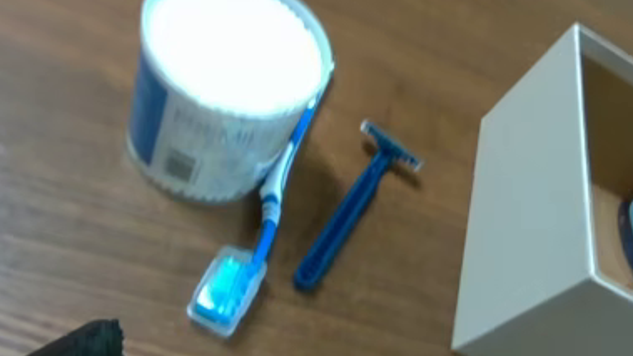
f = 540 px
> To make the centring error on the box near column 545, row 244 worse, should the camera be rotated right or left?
left
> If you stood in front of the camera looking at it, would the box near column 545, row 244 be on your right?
no
